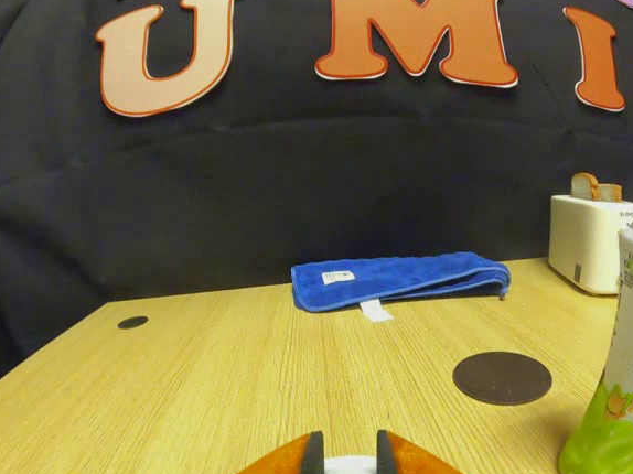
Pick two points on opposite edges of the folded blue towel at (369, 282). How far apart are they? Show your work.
Actual size ≈ 36.6 cm
Opposite edges: (292, 289), (508, 271)
Apparent size = sqrt((508 - 292)^2 + (289 - 271)^2) = 217 px
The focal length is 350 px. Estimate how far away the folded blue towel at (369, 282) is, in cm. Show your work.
Depth = focal length * actual size / apparent size = 350 * 36.6 / 217 = 59.0 cm
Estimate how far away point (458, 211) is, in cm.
61.6
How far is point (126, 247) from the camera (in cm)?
60.8
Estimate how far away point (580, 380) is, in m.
0.29
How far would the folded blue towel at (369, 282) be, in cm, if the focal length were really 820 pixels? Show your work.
Depth = focal length * actual size / apparent size = 820 * 36.6 / 217 = 138.3 cm
